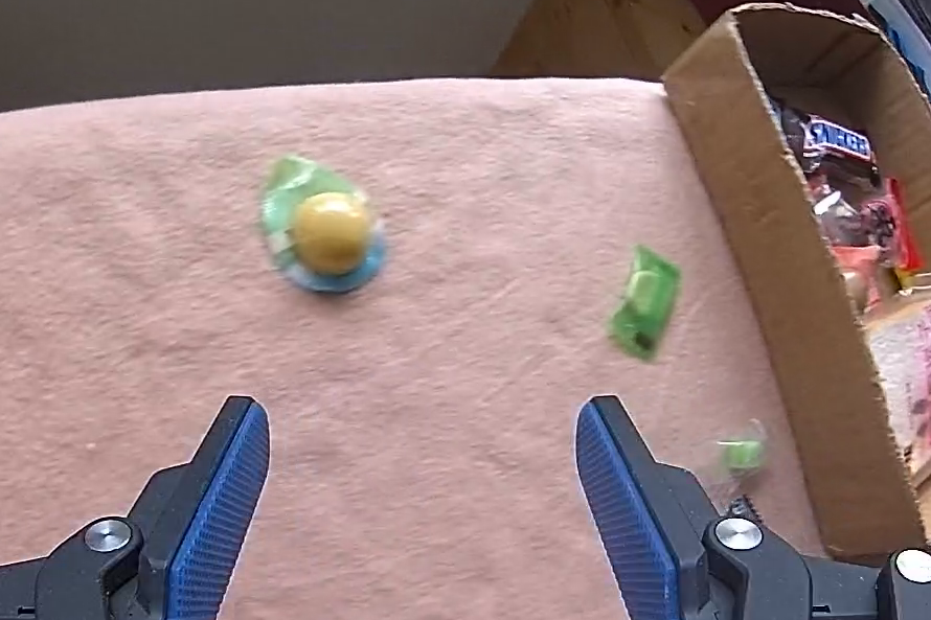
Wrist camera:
Is the cardboard box located at x=827, y=64 found to the left or right of the yellow ball candy in this wrist-cam image?
right
The yellow ball candy is fixed. To meet it, should the cardboard box located at x=827, y=64 go farther from the camera or closer to the camera? Reply with one of those two words.
closer
Is the yellow ball candy thinner than 42 millimeters across? Reply YES or NO.
YES
Picture-wise, does getting the cardboard box located at x=827, y=64 to the yellow ball candy require moving it down or up?
down
